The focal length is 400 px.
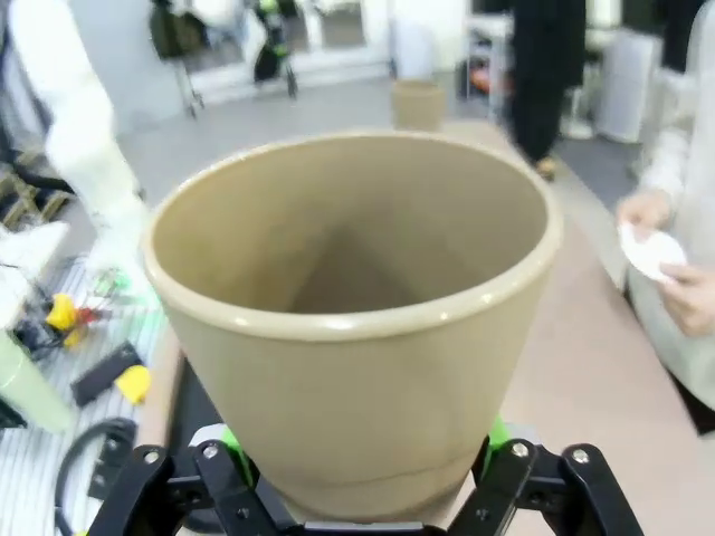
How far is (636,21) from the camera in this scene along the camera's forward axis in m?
1.892

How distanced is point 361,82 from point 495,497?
13.671 ft

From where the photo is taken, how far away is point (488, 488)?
8.1cm

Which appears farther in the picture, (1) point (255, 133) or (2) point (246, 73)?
(2) point (246, 73)

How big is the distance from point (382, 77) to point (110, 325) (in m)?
3.793

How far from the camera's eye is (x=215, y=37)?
3001 mm

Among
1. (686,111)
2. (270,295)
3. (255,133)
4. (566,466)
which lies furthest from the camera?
(255,133)

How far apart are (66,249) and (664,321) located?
9.996 feet

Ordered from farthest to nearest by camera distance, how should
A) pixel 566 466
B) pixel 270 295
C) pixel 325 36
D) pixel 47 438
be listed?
1. pixel 325 36
2. pixel 47 438
3. pixel 270 295
4. pixel 566 466

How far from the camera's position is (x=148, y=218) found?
71.2cm

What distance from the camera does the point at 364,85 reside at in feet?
11.833

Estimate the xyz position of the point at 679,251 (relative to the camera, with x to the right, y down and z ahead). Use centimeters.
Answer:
(37.8, -3.6, 37.5)

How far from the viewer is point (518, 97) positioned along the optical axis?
6.393 feet

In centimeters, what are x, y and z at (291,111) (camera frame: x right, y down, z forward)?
(-61.2, -149.8, 330.6)

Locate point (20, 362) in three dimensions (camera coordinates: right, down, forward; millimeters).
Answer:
(-506, 119, 442)

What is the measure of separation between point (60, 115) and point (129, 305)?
0.388 meters

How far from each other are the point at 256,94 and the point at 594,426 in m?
4.133

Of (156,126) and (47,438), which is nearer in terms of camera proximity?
(47,438)

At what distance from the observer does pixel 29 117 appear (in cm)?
320.0

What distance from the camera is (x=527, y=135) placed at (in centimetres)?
205.2

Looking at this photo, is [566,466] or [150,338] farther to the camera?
[150,338]

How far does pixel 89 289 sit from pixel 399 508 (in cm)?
80.8

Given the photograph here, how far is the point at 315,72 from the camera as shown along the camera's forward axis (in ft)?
11.753
